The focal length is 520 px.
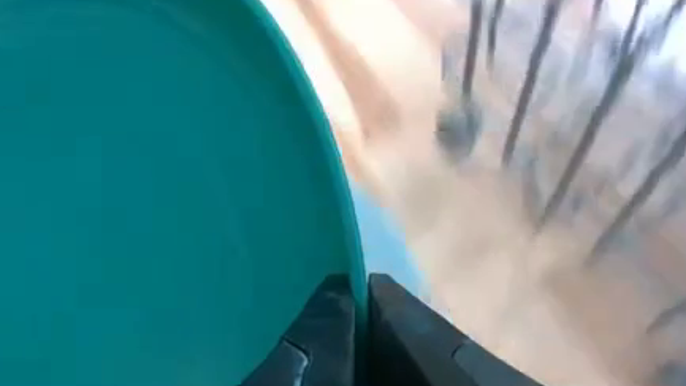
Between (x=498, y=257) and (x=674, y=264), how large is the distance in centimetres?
8.6

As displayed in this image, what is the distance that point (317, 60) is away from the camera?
38.8 centimetres

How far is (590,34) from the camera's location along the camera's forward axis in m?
0.360

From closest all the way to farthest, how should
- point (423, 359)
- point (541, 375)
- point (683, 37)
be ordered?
point (423, 359) → point (541, 375) → point (683, 37)

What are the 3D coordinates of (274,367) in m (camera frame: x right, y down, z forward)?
(-0.009, 0.023, 0.066)

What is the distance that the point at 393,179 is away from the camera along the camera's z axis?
0.321 metres

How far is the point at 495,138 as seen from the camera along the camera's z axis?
12.83 inches

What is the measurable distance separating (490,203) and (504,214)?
0.035 feet

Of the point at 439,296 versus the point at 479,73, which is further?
the point at 479,73

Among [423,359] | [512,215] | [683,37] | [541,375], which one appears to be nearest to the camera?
[423,359]

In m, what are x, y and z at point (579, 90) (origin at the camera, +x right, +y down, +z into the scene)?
(0.150, -0.065, 0.335)

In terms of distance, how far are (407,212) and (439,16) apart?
171 mm

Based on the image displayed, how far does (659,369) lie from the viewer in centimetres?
24.0

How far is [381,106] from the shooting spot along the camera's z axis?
0.355 metres

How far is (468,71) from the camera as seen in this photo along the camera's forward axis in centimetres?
35.9

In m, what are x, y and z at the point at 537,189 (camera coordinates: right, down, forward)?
(0.112, -0.002, 0.302)

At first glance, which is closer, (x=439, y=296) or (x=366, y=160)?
(x=439, y=296)

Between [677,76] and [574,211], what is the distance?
121mm

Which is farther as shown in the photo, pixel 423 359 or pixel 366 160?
pixel 366 160

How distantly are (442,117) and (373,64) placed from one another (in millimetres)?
72

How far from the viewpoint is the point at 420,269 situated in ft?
0.941

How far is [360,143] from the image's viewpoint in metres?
0.341

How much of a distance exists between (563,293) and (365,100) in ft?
0.582
